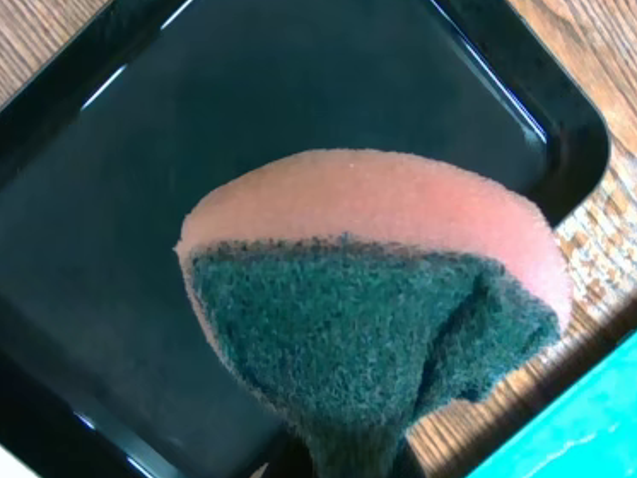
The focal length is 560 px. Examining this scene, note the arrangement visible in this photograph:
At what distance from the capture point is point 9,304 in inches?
10.09

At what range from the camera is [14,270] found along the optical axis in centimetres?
25.5

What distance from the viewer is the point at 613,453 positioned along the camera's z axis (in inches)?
11.38

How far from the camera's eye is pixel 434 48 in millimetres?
257

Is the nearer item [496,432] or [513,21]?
[513,21]

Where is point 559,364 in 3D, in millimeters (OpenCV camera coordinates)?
(126, 66, 284)

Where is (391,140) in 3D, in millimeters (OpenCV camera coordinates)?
(35, -46, 261)

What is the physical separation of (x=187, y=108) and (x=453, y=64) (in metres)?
0.12

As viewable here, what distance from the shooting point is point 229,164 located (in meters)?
0.26

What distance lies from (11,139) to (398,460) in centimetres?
21.9

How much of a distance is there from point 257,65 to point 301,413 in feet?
0.69

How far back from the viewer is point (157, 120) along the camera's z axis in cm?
25.2

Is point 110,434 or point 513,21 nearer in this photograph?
point 513,21

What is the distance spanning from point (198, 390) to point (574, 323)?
0.19 meters

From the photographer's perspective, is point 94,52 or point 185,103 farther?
point 185,103

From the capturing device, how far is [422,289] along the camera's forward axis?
69 millimetres

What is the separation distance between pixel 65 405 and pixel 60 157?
0.11 m

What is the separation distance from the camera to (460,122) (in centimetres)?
26.1

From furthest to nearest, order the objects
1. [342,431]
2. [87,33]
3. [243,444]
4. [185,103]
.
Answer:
[243,444] > [185,103] > [87,33] > [342,431]

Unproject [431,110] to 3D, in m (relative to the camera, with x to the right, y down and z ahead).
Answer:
(0.053, -0.061, 0.260)

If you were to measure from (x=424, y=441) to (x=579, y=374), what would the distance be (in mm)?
90

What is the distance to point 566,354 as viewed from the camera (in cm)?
28.3

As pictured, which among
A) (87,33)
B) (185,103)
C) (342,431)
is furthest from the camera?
(185,103)
